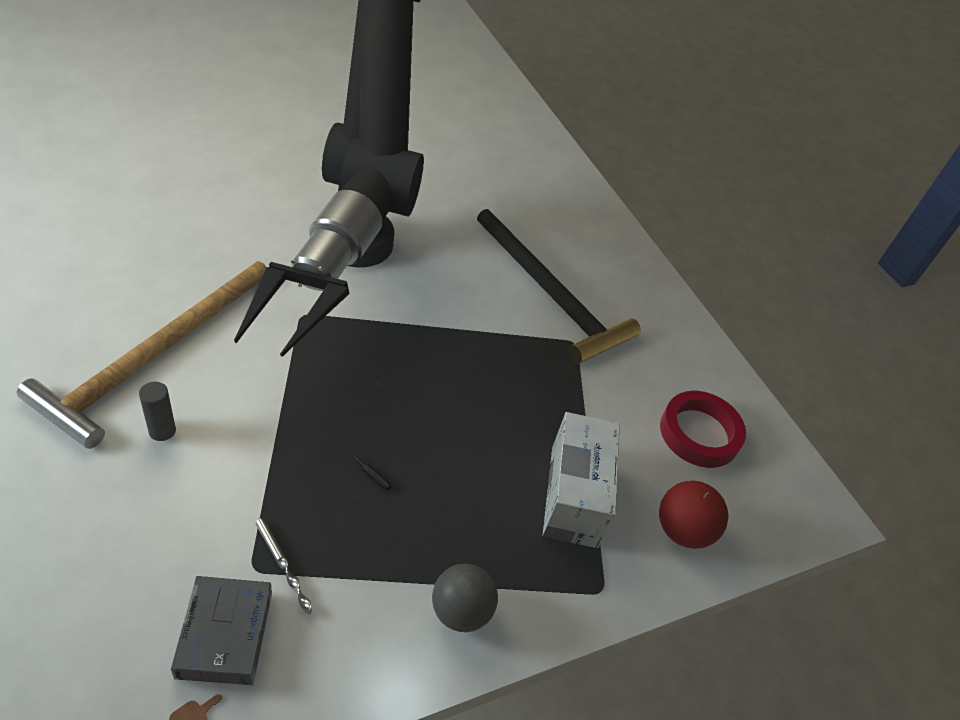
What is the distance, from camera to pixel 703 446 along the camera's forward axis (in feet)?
3.324

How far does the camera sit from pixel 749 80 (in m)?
3.615

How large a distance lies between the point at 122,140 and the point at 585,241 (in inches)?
29.13

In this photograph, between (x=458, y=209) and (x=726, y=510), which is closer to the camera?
(x=726, y=510)

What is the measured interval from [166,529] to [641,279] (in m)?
0.754

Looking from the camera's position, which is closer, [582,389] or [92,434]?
[92,434]

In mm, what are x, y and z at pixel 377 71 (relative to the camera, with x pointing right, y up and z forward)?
(-121, 340, 960)

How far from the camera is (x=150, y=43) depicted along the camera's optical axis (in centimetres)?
146.3

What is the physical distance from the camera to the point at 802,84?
3.667 m

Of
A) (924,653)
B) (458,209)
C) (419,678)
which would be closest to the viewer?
(419,678)

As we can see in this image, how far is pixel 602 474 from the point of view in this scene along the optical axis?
2.946 feet

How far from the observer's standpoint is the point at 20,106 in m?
1.288

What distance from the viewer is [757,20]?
4.043m

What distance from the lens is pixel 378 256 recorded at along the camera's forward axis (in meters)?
1.159

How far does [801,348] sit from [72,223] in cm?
208.6

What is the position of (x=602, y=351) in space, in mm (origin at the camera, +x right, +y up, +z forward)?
(167, 12, 1110)

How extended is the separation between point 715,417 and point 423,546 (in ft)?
1.430
